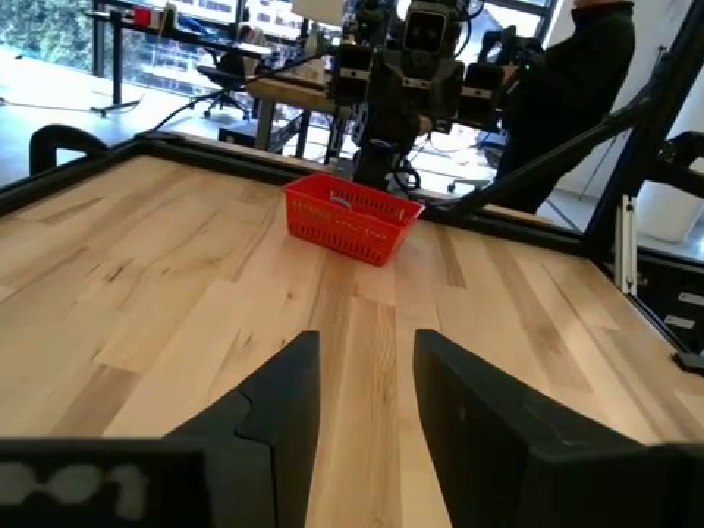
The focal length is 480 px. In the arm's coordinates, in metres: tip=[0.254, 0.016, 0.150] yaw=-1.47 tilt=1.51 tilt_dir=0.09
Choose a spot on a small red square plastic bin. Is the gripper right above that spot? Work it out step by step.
Small red square plastic bin: pixel (346, 217)
Spot straight below the gripper: below the picture
Offset right in the picture ~ 0.030 m
Offset up in the picture ~ 0.421 m
Picture right, in the arm's axes = (cos(yaw), sin(yaw)) = (cos(-1.47), sin(-1.47)) = (0.101, -0.995)
Picture up, in the arm's axes = (-sin(yaw), cos(yaw)) = (0.995, 0.101)
Move = offset right * picture right + offset up * picture up = 0.030 * (0.101, -0.995) + 0.421 * (0.995, 0.101) = (0.422, 0.013) m
Target = tip + move = (0.254, 0.016) + (0.422, 0.013) = (0.676, 0.029) m
Length of the move = sqrt(0.422**2 + 0.013**2) = 0.422 m
Lined up (within 0.02 m)? 0.422 >= 0.02, so no
